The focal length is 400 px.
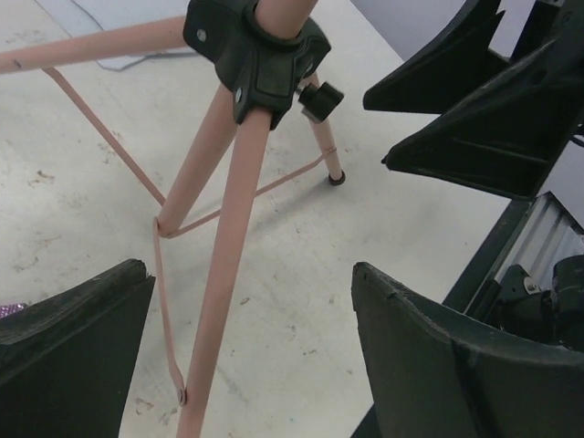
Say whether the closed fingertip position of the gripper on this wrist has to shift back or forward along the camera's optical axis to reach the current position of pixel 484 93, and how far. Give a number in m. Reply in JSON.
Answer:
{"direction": "forward", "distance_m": 0.064}

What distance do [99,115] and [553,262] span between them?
66.6cm

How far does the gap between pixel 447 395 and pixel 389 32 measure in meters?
0.757

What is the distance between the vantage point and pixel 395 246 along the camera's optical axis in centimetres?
48.8

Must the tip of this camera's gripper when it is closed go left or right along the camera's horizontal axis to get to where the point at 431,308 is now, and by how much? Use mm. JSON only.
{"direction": "right", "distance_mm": 51}

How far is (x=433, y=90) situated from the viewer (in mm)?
301

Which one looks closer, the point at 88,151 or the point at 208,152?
the point at 208,152

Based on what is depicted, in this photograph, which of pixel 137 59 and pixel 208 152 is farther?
pixel 137 59

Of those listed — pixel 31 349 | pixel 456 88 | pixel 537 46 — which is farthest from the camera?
pixel 456 88

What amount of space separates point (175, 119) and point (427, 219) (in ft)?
1.130

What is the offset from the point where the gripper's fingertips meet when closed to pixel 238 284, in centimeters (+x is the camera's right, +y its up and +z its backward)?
(-3.4, -4.3, -22.2)

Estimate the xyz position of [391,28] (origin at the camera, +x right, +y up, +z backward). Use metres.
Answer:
(0.176, 0.337, -0.716)

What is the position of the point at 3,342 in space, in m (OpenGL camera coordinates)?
(-0.052, -0.022, -0.067)

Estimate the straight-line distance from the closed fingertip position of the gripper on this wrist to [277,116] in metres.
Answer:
0.061

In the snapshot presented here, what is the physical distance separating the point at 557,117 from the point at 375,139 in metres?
0.358

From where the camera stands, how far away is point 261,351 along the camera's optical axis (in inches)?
13.91

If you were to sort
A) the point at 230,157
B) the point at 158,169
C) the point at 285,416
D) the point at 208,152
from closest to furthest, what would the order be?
the point at 208,152, the point at 285,416, the point at 158,169, the point at 230,157

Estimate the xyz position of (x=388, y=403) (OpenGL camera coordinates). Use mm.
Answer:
(26, -49, -107)

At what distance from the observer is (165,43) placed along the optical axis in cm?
18.9

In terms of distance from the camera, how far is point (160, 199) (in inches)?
14.36

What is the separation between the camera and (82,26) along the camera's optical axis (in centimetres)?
40.3

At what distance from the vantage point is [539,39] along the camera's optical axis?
25.8 centimetres

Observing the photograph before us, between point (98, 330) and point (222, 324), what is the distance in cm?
9.1

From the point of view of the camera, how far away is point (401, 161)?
229 mm

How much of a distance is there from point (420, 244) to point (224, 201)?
394 millimetres

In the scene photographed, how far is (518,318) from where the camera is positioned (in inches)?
19.08

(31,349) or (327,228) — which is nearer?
(31,349)
